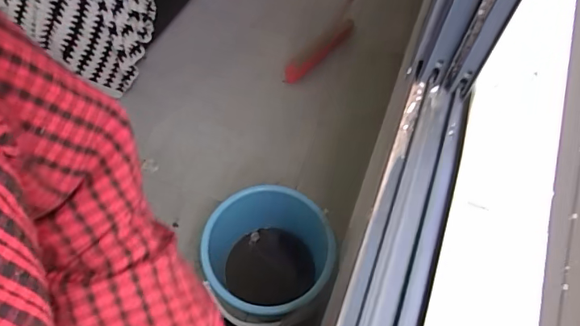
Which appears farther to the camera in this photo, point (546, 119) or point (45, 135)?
point (546, 119)

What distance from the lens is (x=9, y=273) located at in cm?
19.8

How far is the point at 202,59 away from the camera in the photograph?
1713 mm

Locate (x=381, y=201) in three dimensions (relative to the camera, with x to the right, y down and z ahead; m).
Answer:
(0.087, 0.036, 0.446)

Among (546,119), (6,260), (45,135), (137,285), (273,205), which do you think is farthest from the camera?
(273,205)

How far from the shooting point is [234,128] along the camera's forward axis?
1683mm

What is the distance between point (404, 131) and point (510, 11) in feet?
0.47

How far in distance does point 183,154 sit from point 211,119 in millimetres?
168

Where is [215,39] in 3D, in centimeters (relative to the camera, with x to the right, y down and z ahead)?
(-27.7, -46.1, 170.6)

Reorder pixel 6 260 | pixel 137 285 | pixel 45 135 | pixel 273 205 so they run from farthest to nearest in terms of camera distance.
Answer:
pixel 273 205
pixel 137 285
pixel 45 135
pixel 6 260

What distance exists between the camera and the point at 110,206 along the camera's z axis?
1.039ft

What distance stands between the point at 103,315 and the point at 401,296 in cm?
24.7

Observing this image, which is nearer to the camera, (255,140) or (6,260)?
(6,260)

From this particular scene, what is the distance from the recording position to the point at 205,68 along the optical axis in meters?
1.71

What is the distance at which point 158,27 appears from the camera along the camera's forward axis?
1.69m

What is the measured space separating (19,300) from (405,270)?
0.32 meters

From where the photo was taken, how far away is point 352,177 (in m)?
1.58

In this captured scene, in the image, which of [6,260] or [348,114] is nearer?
[6,260]

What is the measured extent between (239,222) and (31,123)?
1016 mm

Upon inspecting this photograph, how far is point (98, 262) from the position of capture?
32.1 centimetres

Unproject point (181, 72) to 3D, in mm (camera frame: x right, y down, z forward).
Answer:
(-405, -337, 1700)

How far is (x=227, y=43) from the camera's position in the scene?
170.9 cm

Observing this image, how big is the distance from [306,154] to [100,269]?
1349mm
